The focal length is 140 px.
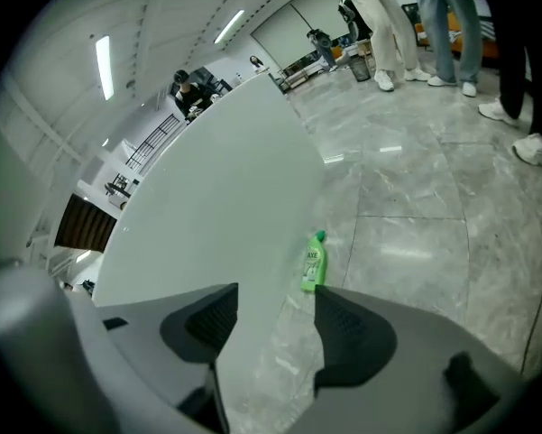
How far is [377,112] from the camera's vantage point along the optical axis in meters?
0.680

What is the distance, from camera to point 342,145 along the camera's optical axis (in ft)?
2.464

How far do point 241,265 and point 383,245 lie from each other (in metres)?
0.468

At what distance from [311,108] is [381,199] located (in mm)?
1635

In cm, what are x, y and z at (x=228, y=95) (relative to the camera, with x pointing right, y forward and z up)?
(-12.0, 29.9, 34.1)

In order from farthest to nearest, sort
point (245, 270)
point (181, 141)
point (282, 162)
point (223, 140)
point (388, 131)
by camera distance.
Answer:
1. point (388, 131)
2. point (282, 162)
3. point (245, 270)
4. point (223, 140)
5. point (181, 141)

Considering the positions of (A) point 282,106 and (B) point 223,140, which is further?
(A) point 282,106

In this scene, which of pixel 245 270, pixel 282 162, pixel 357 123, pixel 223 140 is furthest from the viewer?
pixel 357 123

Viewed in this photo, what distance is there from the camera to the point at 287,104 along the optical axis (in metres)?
0.467

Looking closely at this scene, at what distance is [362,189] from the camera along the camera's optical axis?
530mm

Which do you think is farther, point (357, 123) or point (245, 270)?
point (357, 123)

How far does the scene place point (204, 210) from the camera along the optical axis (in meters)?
0.290

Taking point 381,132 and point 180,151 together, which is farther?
point 381,132

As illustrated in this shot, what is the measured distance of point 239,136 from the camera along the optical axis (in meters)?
0.337

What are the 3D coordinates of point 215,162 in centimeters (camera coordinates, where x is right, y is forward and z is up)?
(-13.1, 30.0, 12.9)

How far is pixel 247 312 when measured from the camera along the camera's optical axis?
1.291ft

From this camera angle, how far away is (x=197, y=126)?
25.9 cm

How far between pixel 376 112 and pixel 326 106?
0.704m

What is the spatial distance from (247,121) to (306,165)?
1.052ft

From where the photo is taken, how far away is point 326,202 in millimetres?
630

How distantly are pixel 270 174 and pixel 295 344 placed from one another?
1.988 feet

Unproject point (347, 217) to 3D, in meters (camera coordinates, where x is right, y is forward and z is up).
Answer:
(0.317, 0.519, 0.001)

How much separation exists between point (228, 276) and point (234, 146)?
34.7 cm
